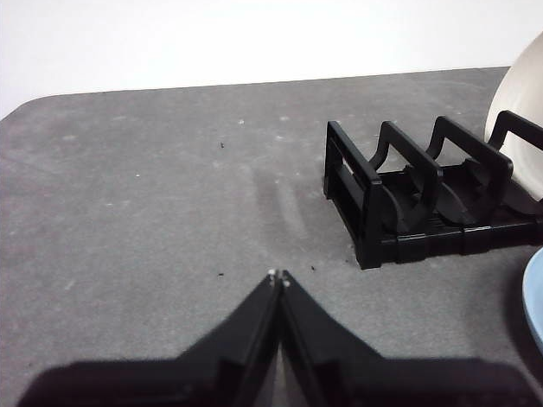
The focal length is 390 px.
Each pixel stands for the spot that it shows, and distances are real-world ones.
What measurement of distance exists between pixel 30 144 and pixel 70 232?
246 mm

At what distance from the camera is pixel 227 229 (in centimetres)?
35.7

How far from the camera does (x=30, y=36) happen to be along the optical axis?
67.2 cm

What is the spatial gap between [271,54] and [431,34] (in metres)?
0.305

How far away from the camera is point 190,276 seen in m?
0.306

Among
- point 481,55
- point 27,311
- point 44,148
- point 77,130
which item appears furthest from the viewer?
point 481,55

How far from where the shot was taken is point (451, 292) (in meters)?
0.283

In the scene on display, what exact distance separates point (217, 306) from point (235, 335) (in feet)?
0.653

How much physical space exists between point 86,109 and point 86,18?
0.520ft

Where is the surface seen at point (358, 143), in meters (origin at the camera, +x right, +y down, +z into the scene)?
(0.112, -0.077, 0.504)

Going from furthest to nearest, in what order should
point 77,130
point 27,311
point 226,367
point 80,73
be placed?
point 80,73
point 77,130
point 27,311
point 226,367

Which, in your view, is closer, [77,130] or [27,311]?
[27,311]

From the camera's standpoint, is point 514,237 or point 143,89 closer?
point 514,237

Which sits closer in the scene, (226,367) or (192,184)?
(226,367)

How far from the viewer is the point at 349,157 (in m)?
0.315

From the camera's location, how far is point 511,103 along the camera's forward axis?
40.1 cm

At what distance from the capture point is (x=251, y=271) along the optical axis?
30.8cm

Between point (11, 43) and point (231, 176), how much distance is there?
520mm

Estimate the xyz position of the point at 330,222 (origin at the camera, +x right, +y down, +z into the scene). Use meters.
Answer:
(0.055, 0.018, 0.360)

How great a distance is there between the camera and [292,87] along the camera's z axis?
71.2 centimetres

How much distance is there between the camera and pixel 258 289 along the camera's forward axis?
0.113 metres

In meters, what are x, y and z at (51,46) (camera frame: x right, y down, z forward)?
(-0.377, -0.270, 0.683)

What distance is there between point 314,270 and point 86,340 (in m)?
0.165
